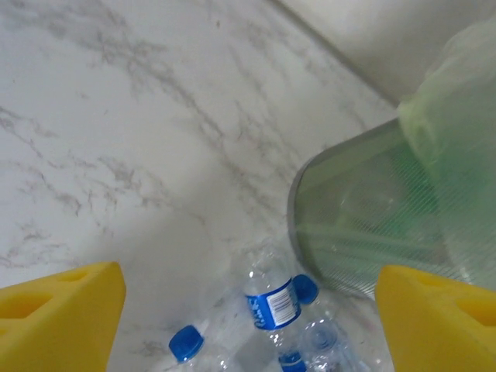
To move the view from the blue cap @ (187,342) over to the blue-capped bottle @ (267,288), should the camera pan left or right?
(A) left
(B) right
(B)
Which is horizontally closer to the right edge of the image, the blue-capped bottle @ (267,288) or the blue cap @ (187,342)?
(A) the blue cap
(B) the blue-capped bottle
(B)
